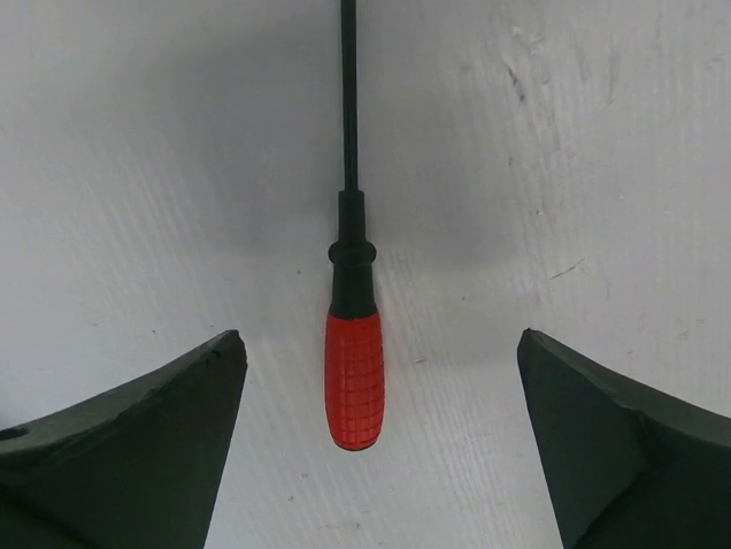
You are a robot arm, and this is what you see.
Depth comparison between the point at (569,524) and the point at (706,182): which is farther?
point at (706,182)
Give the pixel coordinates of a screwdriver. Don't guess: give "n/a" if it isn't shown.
(354,379)
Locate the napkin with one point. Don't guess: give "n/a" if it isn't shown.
n/a
